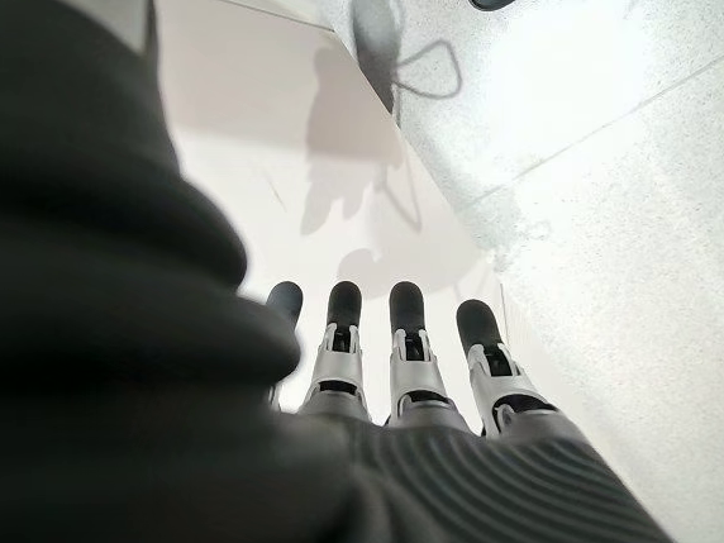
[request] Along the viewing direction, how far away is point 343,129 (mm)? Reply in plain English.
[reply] Point 343,129 appears at a camera distance of 340 mm.
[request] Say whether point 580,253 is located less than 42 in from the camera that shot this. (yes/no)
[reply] yes
